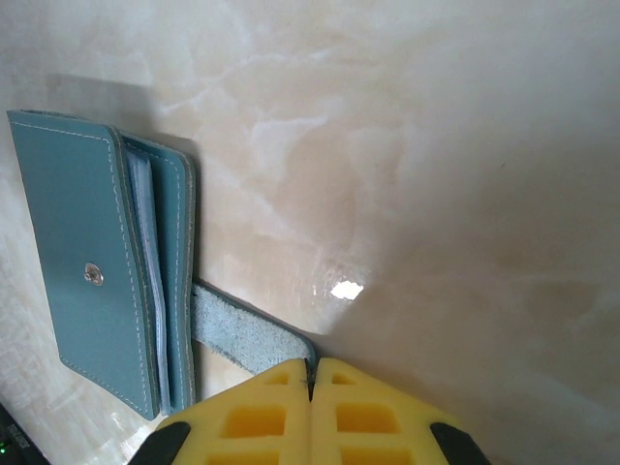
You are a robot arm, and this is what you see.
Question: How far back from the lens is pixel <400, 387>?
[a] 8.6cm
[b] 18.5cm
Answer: [a]

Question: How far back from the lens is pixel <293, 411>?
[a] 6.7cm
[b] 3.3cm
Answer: [a]

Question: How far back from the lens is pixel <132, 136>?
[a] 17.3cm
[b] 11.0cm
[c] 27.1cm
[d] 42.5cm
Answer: [b]

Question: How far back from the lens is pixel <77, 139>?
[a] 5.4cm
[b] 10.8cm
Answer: [b]

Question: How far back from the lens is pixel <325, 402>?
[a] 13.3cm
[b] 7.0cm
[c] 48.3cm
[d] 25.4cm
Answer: [b]

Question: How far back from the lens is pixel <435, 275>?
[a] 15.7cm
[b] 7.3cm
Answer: [b]

